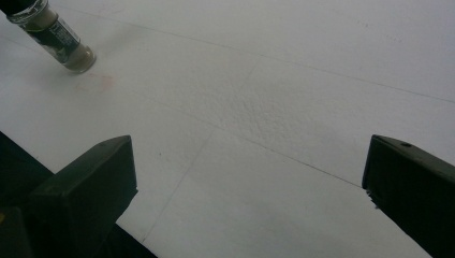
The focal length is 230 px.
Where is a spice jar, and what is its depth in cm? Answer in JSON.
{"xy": [29, 13], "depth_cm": 22.2}
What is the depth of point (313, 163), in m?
0.18
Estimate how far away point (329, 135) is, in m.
0.18
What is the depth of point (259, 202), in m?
0.17
